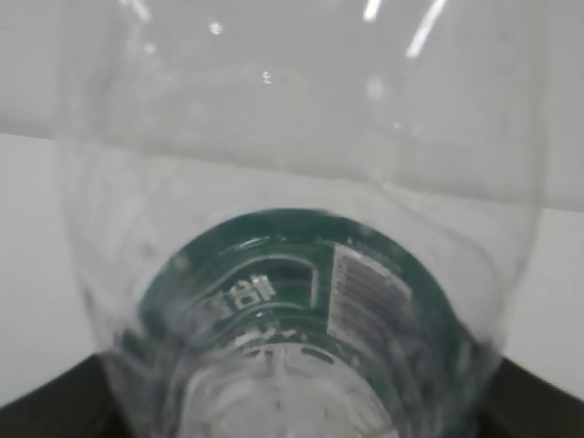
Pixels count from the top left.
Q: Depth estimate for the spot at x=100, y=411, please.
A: 6.4cm
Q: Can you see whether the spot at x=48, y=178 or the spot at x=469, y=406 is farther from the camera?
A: the spot at x=48, y=178
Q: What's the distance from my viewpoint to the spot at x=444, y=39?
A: 35.9cm
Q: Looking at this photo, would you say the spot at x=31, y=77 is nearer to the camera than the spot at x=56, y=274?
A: no
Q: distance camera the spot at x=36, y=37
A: 36.0cm
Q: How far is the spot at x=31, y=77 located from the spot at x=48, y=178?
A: 9.9cm
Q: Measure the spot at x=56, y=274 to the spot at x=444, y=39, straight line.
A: 32.5cm
